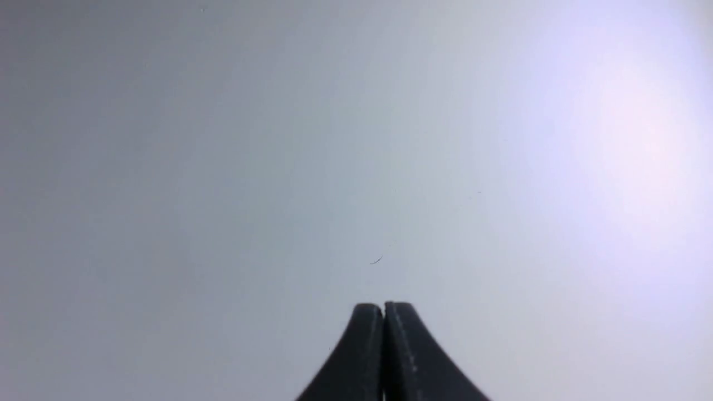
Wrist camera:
Prompt: From the camera, how far is pixel <222, 258>? I need it in millimeters. Tell me briefly.
Response: From the lens, pixel <222, 258> is about 853 millimeters away.

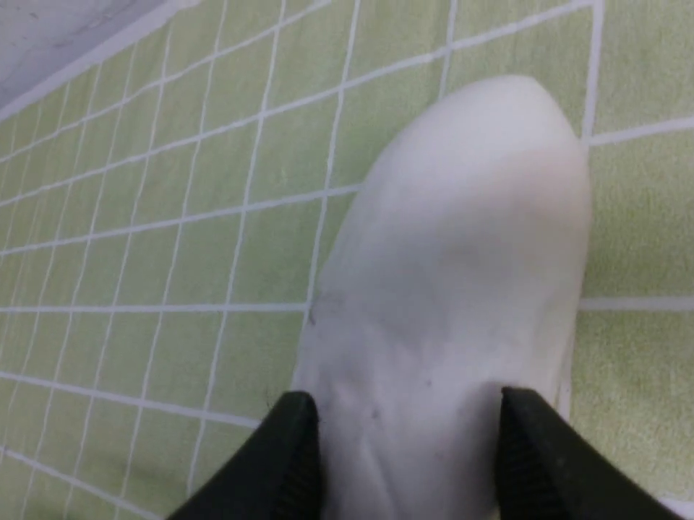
Prompt: From the camera, how far is pixel <429, 157>? I need it in millimeters. Tell me briefly.
Response: From the lens, pixel <429, 157> is about 134 millimeters away.

